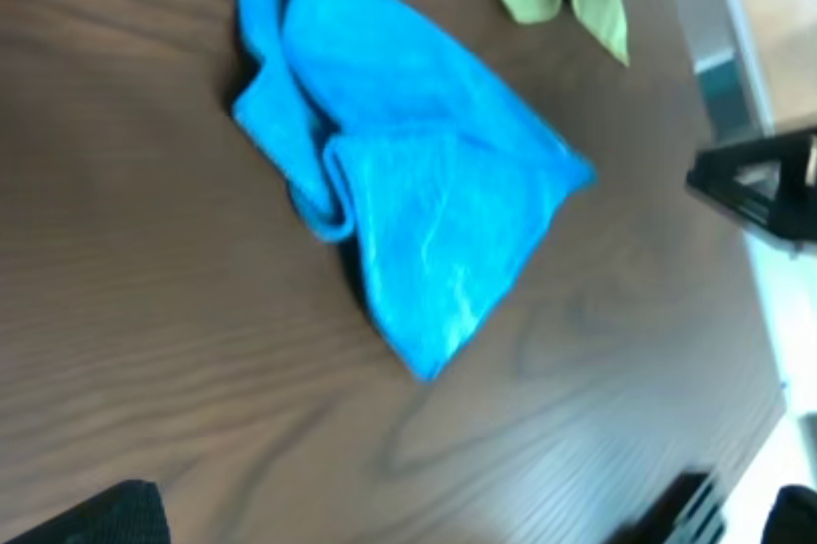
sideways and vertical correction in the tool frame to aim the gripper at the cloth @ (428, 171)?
Left: 18 millimeters and down: 36 millimeters.
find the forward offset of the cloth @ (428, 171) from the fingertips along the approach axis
Approx. 302 millimeters.
